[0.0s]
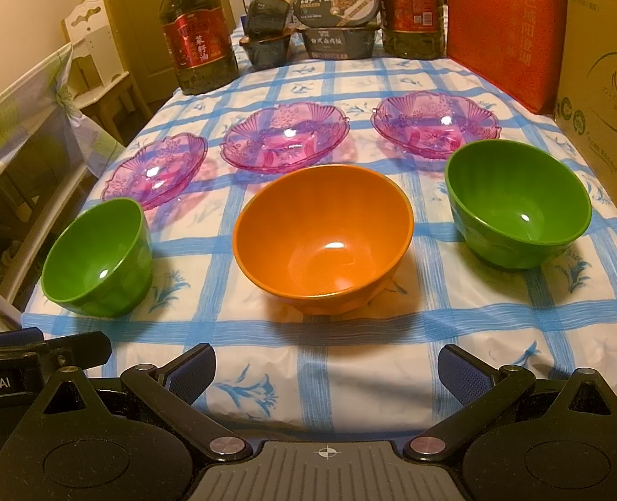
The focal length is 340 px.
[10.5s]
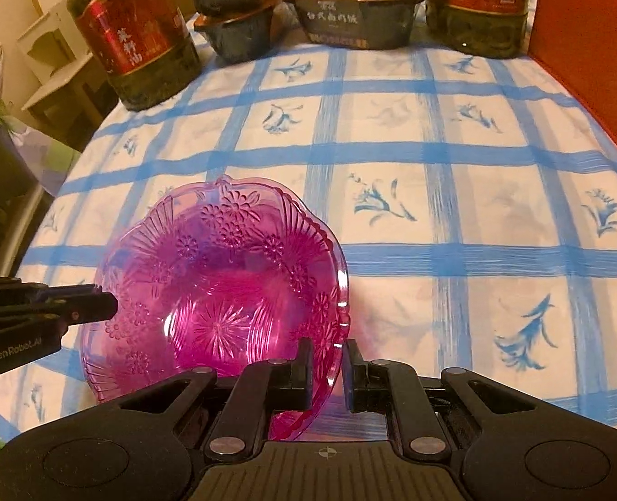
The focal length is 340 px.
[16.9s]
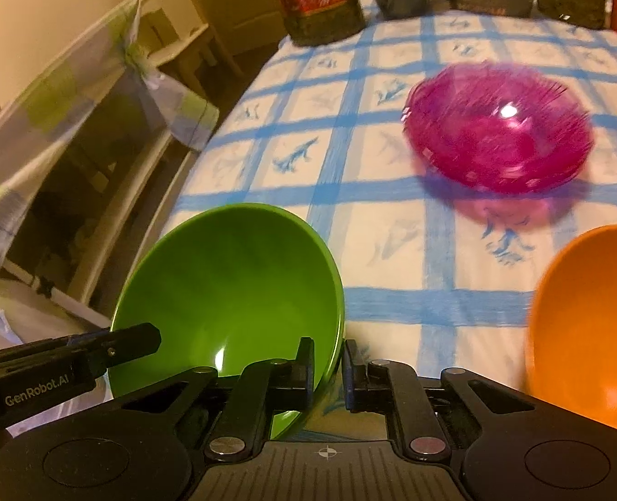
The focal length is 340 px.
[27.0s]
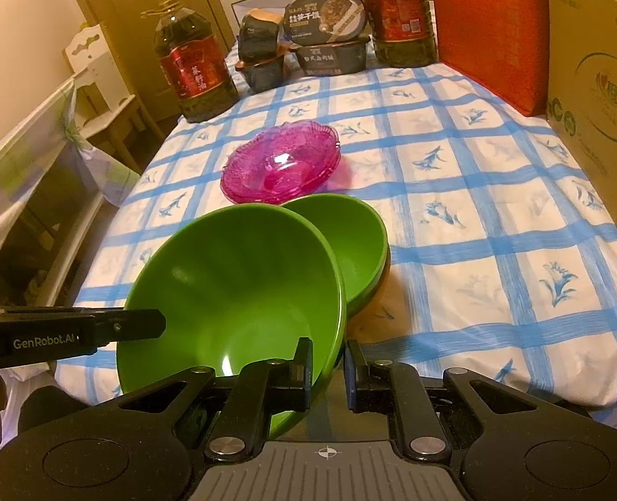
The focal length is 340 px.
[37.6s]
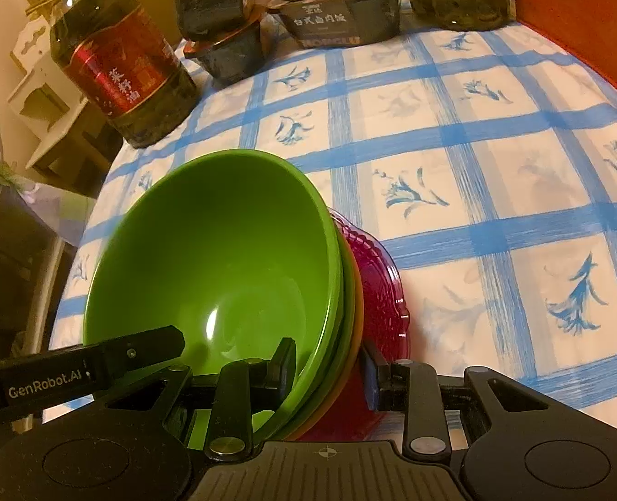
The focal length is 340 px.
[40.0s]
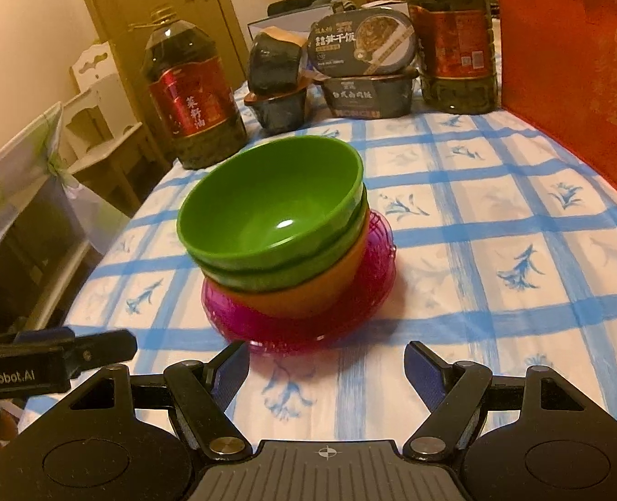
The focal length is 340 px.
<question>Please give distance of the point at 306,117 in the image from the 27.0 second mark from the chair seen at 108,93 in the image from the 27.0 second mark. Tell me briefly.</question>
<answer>Around 1505 mm, point to point.</answer>
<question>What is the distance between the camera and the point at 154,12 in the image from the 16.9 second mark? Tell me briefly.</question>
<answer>About 1234 mm from the camera.</answer>
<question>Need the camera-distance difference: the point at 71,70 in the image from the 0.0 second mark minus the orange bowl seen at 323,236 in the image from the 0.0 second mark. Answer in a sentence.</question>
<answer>The point at 71,70 in the image from the 0.0 second mark is 1083 mm farther back.</answer>
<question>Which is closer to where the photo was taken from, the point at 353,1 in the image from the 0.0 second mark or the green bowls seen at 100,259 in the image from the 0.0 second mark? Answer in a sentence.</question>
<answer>I'd say the green bowls seen at 100,259 in the image from the 0.0 second mark.</answer>
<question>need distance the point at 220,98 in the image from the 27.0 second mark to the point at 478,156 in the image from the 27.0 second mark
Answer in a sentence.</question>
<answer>They're about 636 mm apart.</answer>
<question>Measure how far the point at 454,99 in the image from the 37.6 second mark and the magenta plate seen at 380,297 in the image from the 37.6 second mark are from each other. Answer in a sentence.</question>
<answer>The distance is about 249 mm.</answer>
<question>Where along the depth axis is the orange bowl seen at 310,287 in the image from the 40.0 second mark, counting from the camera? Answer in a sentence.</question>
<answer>I'd estimate 243 mm.</answer>
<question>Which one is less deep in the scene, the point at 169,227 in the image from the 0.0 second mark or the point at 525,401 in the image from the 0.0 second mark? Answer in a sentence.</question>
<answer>The point at 525,401 in the image from the 0.0 second mark sits closer.</answer>
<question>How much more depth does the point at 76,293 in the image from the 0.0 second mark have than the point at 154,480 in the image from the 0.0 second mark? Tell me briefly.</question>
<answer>Close to 305 mm.</answer>
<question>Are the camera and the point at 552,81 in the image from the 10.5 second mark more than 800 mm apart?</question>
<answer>No</answer>
